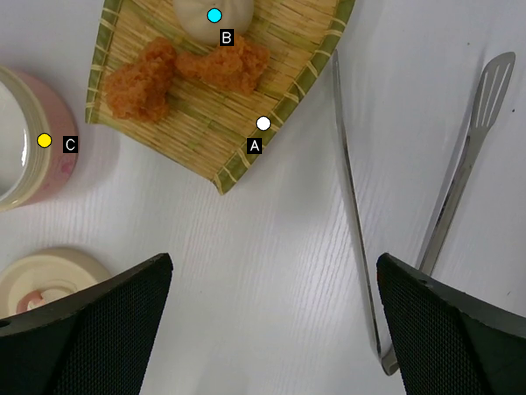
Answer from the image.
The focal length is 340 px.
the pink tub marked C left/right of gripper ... Left.
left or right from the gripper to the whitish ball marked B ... Left.
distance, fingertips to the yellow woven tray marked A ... 14 centimeters.
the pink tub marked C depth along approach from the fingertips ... 13 centimeters.
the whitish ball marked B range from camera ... 24 centimeters.
